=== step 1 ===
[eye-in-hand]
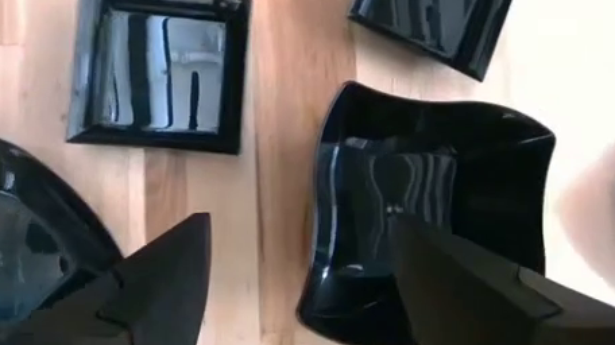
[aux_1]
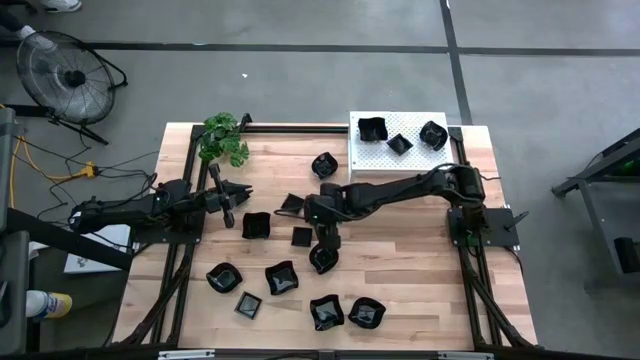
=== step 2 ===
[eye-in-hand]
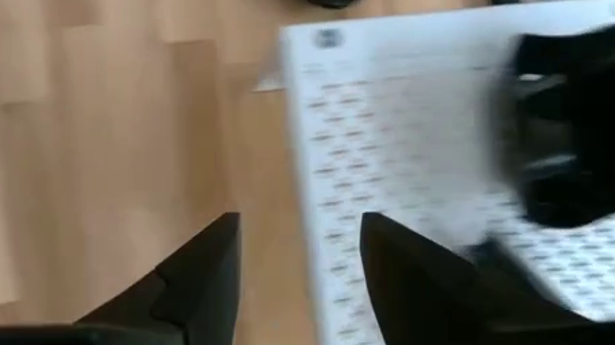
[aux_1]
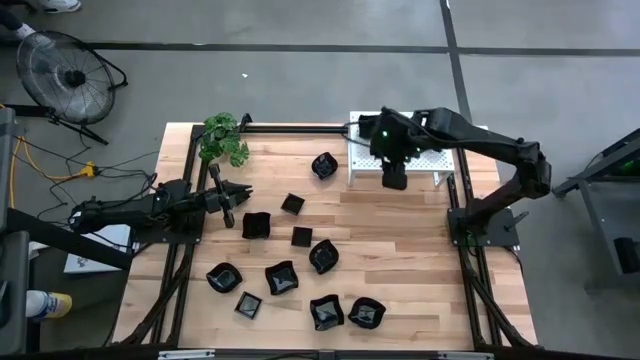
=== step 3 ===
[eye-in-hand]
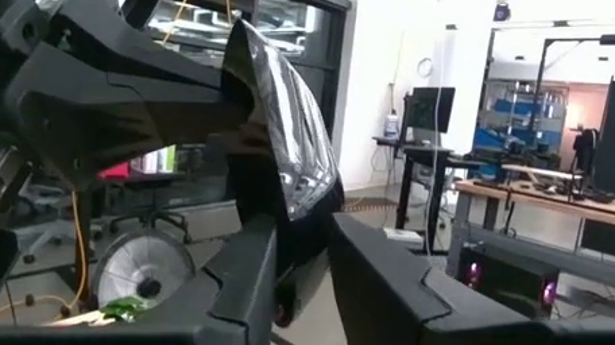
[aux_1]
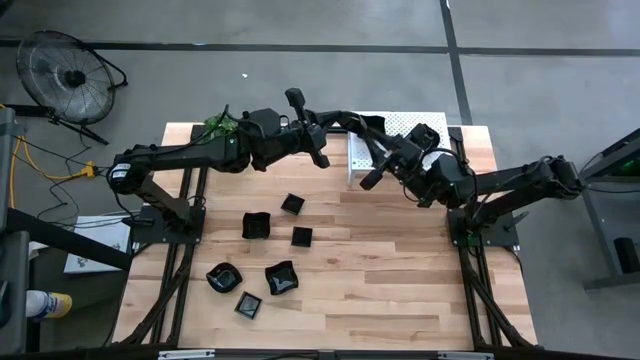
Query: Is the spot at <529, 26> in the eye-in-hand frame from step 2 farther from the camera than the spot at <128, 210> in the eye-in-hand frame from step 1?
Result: yes
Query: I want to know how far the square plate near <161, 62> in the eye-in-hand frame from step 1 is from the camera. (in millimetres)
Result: about 159 mm
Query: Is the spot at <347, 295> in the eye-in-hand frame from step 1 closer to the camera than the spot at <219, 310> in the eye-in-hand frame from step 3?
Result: no
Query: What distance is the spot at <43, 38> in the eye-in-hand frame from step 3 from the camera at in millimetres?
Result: about 159 mm
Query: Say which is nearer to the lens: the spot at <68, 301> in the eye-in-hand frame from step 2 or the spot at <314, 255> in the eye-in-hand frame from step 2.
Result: the spot at <314, 255> in the eye-in-hand frame from step 2
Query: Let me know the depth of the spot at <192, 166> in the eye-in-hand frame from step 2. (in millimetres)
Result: about 330 mm
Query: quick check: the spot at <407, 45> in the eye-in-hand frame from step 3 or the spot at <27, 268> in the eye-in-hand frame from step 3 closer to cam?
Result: the spot at <27, 268> in the eye-in-hand frame from step 3
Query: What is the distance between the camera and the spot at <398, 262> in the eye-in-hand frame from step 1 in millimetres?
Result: about 103 mm
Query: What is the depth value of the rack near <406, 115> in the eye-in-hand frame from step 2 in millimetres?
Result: about 219 mm
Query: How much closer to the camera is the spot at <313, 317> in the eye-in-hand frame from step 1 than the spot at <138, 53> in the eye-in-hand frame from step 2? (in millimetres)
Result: 169 mm
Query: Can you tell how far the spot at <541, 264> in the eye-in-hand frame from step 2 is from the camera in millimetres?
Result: about 243 mm
